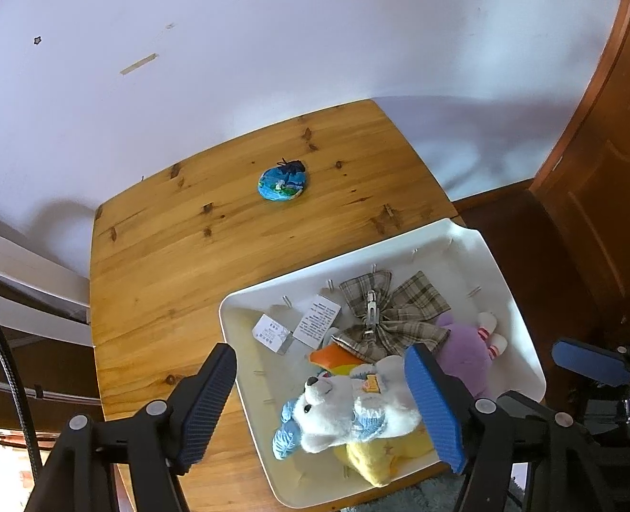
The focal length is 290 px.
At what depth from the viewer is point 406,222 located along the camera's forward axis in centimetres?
39.5

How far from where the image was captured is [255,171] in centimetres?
46.2

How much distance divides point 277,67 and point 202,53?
12.0 centimetres

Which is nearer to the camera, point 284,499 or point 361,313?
point 284,499

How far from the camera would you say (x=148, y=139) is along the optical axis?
16.74 inches

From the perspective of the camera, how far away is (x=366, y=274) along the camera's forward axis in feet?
1.157

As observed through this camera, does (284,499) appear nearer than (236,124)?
Yes

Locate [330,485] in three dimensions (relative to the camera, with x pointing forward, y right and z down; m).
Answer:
(0.248, 0.017, 0.250)

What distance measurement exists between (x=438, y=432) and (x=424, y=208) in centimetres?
36.8

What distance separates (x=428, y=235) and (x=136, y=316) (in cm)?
42.7

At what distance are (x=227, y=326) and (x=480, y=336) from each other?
0.289 metres

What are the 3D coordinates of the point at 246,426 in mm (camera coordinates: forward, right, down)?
(314, -86, 211)

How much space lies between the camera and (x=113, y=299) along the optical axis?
0.399 metres

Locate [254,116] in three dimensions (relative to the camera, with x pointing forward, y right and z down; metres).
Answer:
(0.466, -0.105, -0.245)

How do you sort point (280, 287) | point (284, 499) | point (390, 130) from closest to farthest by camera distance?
point (284, 499), point (280, 287), point (390, 130)

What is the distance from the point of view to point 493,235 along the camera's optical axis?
901mm

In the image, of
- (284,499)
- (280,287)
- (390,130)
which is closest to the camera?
(284,499)

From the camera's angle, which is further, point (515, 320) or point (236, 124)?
point (236, 124)

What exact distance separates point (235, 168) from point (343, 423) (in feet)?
1.377

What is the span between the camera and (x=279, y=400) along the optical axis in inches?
12.25

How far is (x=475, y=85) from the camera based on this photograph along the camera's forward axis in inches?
18.33

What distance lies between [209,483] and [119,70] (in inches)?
23.09

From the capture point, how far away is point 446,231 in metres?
0.324
